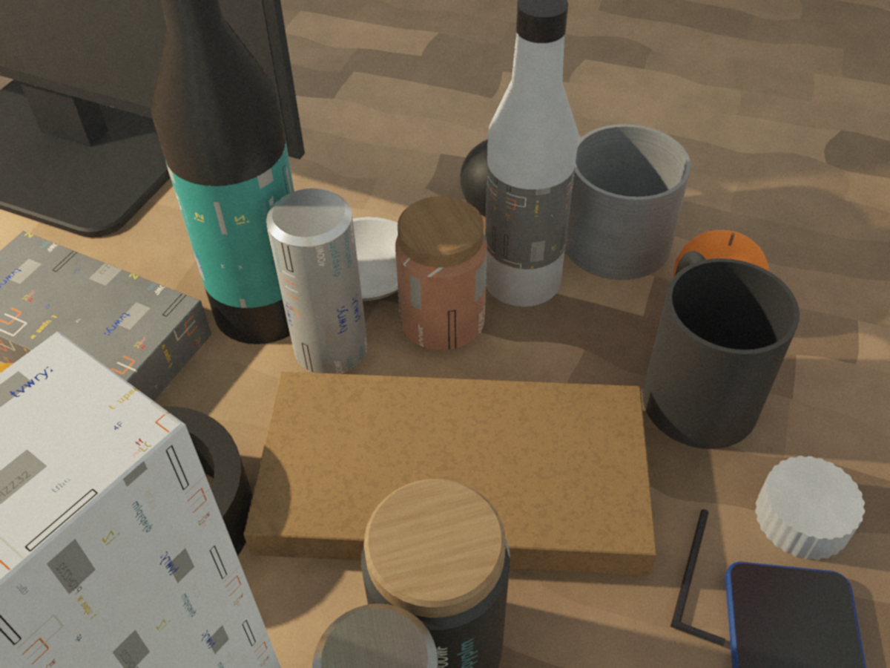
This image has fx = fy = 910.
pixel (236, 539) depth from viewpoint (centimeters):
55.3
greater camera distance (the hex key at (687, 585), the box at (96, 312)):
box
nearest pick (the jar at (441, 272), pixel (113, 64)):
jar at (441, 272)
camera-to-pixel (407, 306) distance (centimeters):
64.0
